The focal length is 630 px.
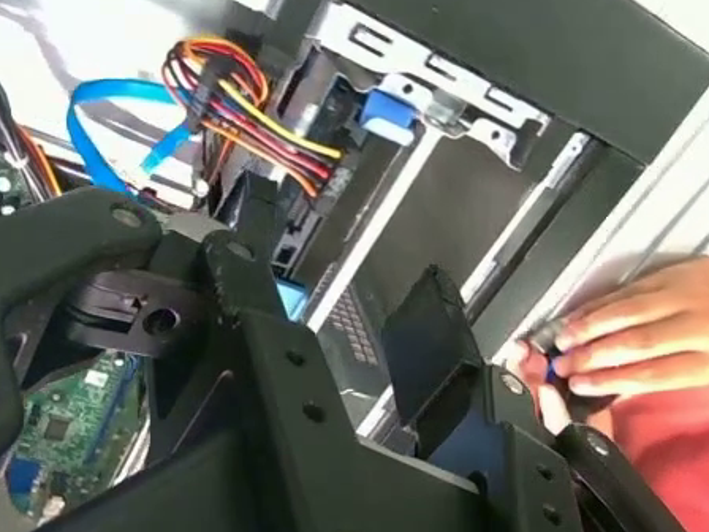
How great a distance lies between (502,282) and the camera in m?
0.228

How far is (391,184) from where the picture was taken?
0.218m

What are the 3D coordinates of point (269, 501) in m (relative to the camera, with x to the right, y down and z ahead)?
(-0.009, 0.026, 0.068)

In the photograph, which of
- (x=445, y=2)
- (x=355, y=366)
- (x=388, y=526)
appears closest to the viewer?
(x=388, y=526)

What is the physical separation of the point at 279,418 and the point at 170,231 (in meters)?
0.051

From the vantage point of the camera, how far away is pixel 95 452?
0.407 metres

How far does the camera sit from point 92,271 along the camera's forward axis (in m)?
0.092

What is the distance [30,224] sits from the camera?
89mm

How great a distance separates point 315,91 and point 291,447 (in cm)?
15.7

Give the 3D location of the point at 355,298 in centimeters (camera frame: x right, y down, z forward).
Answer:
(0.0, 1.7, 33.3)

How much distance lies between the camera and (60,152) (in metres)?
0.319

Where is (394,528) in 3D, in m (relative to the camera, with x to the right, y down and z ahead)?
(0.004, 0.029, 0.068)

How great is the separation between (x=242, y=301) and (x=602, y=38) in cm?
14.3

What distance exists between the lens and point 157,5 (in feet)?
1.011

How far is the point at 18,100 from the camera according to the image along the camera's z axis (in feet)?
1.031

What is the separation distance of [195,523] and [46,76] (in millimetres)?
311

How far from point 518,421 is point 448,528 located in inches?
1.43

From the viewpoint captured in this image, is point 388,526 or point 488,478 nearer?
point 388,526

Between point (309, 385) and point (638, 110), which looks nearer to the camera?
point (309, 385)

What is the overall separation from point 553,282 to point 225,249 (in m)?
0.151

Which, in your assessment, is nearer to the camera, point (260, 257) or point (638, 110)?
point (260, 257)

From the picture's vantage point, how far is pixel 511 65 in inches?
7.26

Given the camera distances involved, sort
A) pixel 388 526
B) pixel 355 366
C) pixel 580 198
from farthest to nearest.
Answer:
pixel 355 366
pixel 580 198
pixel 388 526
